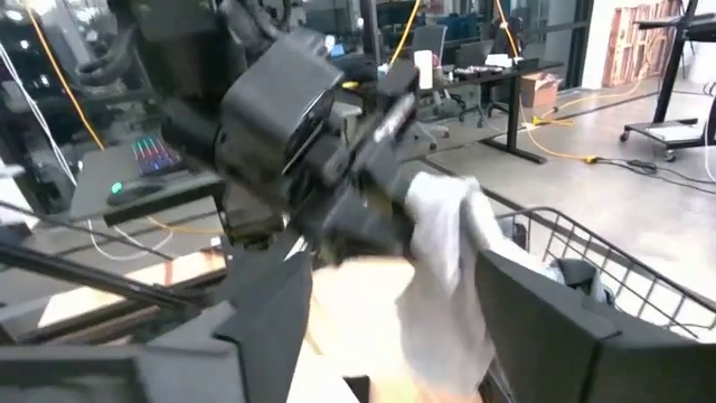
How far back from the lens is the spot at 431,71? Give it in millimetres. Maybe 2367 mm.
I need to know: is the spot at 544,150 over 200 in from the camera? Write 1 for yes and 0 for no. 0
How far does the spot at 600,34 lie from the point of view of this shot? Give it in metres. That's 4.716 m.
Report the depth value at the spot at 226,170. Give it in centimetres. That's 21.3 cm.
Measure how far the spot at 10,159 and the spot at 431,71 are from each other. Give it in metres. Somewhere around 3.231 m.
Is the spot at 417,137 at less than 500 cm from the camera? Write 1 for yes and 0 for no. 1
